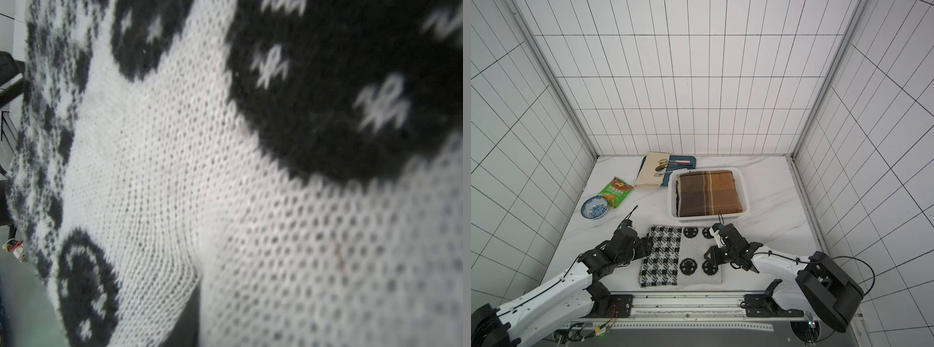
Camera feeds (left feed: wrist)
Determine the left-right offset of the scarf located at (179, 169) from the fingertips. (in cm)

Left 2.6 cm

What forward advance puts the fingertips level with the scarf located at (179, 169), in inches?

0.3 in

